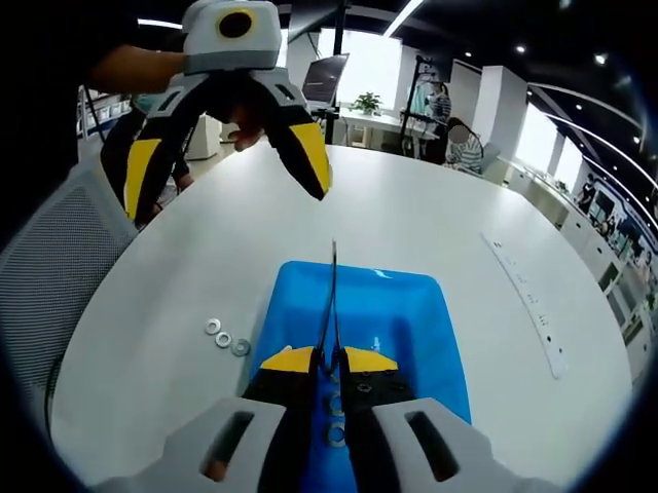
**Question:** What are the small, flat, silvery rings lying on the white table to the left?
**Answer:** They are metal washers.

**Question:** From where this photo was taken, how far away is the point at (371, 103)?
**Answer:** 253.2 cm

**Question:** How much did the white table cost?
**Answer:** Can't tell from the photo.

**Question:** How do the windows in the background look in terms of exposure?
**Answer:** They look overexposed, glowing bright white with no detail visible outside.

